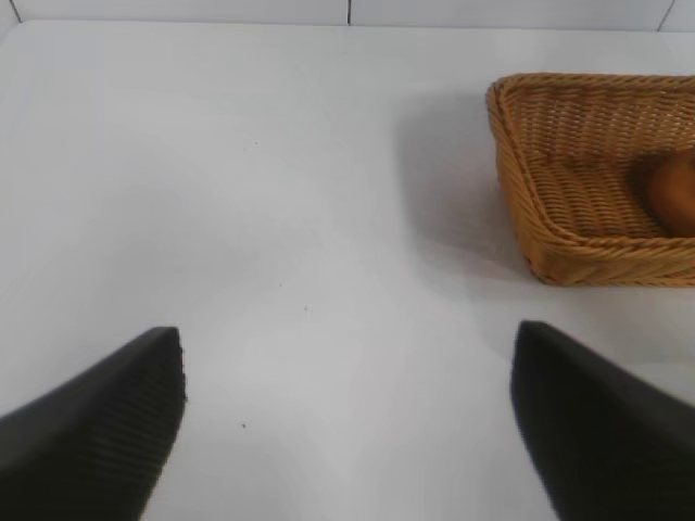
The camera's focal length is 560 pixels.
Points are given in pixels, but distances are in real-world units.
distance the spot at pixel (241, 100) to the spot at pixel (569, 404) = 53.9 centimeters
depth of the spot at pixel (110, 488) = 9.0 centimeters
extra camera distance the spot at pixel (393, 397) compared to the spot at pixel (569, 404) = 28.2 centimeters
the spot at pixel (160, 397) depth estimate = 11.0 centimeters
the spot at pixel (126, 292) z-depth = 42.5 centimeters
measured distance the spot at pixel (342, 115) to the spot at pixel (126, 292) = 27.7 centimeters
